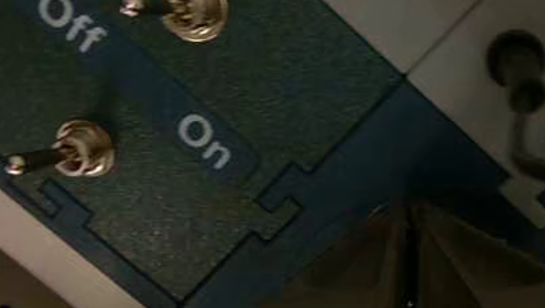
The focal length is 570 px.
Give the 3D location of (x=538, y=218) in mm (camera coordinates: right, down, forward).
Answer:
(68, 17, 139)

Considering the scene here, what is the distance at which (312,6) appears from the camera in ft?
0.445

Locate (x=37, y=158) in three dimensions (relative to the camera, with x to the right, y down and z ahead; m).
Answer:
(-0.057, 0.001, 0.155)

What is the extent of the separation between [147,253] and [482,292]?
0.386 ft

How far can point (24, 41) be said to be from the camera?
0.536 feet

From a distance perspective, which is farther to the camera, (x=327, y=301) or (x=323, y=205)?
(x=323, y=205)

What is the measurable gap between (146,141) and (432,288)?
90 mm

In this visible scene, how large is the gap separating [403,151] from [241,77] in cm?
4.5

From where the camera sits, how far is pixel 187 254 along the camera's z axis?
0.175m

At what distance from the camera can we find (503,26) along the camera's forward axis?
123mm

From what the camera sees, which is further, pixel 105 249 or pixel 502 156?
pixel 105 249

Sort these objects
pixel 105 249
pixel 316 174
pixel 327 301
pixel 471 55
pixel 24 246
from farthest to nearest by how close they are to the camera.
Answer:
pixel 24 246
pixel 105 249
pixel 316 174
pixel 471 55
pixel 327 301

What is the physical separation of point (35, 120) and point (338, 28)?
91mm

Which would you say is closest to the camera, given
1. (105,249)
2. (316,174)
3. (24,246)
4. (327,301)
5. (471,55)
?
(327,301)

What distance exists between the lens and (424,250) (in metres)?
0.113

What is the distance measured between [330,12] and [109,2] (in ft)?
0.186

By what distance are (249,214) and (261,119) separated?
29mm

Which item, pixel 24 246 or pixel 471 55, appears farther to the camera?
pixel 24 246

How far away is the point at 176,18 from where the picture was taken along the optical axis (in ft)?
0.471

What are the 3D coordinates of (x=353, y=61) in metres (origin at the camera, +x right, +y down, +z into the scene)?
(0.020, -0.023, 0.138)

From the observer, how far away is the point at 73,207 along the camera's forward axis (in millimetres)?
181

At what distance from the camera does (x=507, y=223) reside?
14.2cm

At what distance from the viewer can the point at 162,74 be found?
15.5 cm
